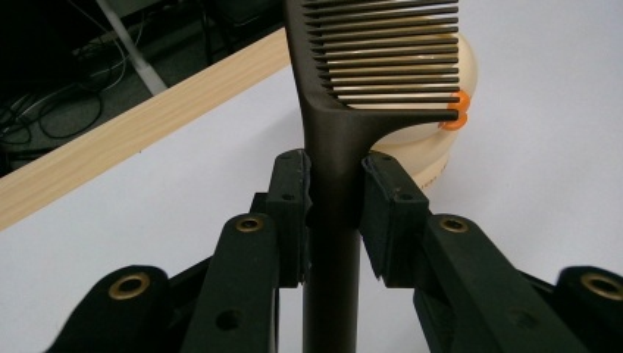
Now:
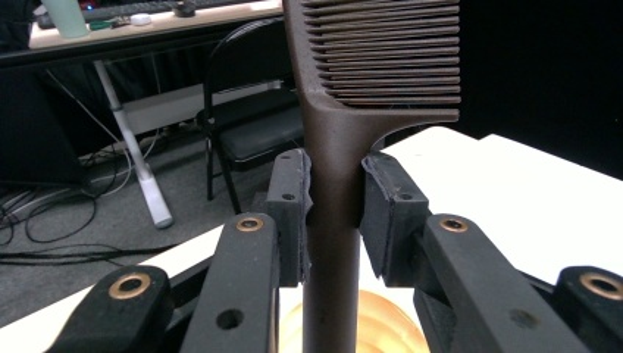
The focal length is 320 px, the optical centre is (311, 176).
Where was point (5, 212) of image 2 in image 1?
[15, 114]
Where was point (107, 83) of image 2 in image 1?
out of view
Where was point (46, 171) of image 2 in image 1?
[40, 66]
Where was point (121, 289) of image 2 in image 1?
on the gripper
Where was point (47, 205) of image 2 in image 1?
[53, 103]
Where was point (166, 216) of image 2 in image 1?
hidden
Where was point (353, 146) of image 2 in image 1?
moved
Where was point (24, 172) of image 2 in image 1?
[18, 69]
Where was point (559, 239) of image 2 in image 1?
[573, 17]
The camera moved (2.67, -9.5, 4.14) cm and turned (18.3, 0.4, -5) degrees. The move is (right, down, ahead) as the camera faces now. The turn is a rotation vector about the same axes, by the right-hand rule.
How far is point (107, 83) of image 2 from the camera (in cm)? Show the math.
Same point in image 1: out of view, so can't triangulate
Depth by eye ~ 127.9 cm
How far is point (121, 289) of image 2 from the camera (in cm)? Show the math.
Same point in image 1: it moves with the camera, so can't triangulate
Depth by eye ~ 6.0 cm
